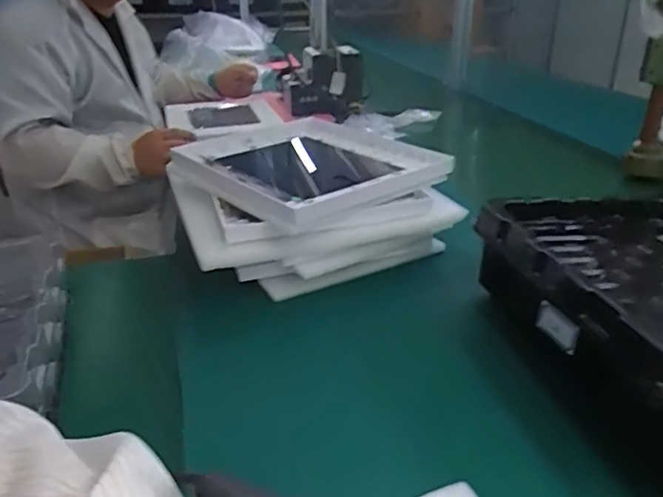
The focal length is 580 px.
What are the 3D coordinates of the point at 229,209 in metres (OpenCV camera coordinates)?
(-0.123, -0.047, 0.703)

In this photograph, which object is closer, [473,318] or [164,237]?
[473,318]

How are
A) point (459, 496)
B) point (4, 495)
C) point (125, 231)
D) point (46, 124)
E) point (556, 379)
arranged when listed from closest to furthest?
point (4, 495), point (459, 496), point (556, 379), point (46, 124), point (125, 231)

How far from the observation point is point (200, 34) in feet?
7.73

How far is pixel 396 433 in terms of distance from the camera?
2.146 feet

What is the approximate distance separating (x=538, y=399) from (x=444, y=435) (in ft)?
0.36

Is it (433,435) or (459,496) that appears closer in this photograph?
(459,496)

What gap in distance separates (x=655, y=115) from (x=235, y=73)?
910 millimetres

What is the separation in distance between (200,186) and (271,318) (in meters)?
0.21

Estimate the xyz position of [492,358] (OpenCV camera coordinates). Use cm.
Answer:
(17.8, 12.2, 64.6)

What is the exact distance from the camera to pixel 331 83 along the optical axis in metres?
1.38

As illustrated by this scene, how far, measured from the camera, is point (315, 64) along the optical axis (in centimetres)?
136.1

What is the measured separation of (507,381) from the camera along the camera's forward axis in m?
0.64

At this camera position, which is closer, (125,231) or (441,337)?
(441,337)

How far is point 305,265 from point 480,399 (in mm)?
246

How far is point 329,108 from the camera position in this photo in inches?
56.23

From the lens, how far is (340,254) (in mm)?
685

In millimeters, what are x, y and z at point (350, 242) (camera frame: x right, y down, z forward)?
(22, -7, 682)

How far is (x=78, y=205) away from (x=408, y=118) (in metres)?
0.77

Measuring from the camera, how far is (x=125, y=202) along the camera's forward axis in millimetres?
1245

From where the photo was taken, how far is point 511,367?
642mm

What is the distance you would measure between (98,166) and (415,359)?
0.77 meters

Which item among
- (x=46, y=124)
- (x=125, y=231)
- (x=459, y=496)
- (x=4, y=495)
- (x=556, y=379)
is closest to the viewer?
(x=4, y=495)
